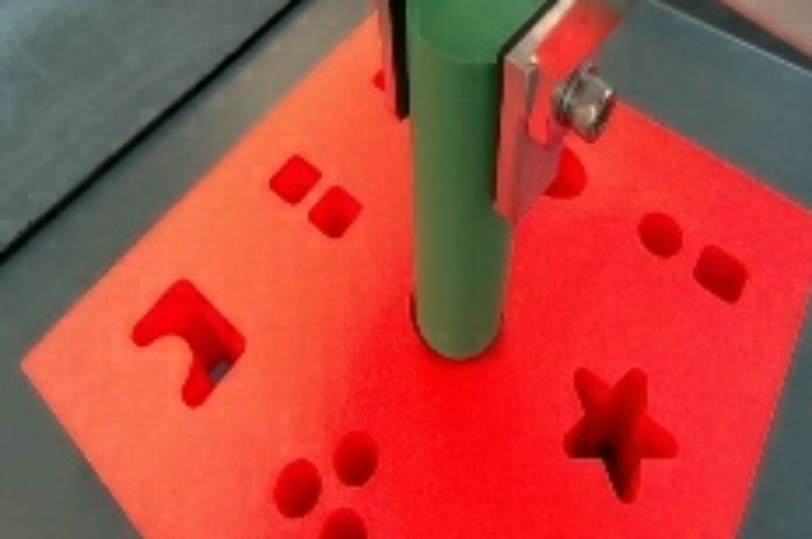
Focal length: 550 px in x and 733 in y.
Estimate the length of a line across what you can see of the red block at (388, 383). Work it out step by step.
Actual span ≈ 24.0 cm
Edges: (96, 291), (747, 496)
Span in the image = √((747 - 96)² + (496 - 291)²) = 683 px
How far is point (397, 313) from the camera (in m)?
0.205
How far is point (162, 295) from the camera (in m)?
0.211
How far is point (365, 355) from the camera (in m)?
0.197
